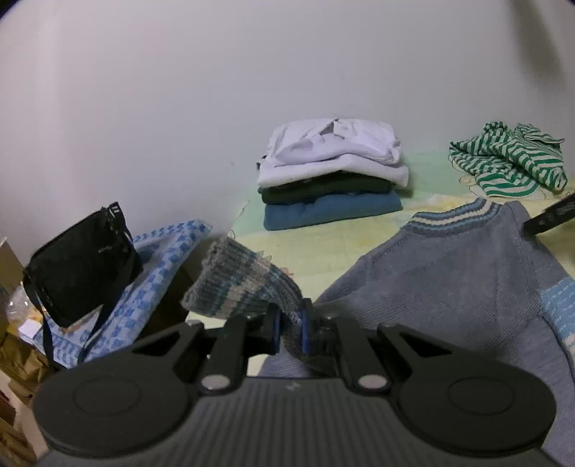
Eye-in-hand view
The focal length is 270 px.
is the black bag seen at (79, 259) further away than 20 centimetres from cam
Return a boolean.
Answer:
True
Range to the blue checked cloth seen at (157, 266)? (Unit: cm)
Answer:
Looks like 48.7 centimetres.
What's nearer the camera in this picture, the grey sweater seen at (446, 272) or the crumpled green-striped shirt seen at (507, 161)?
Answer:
The grey sweater.
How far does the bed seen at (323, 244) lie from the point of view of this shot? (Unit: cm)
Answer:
The depth is 38.6 centimetres.
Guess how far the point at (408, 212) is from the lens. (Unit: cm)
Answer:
40.1 centimetres, roughly.
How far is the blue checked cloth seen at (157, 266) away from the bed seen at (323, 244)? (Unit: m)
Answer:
Looks like 0.337 metres.
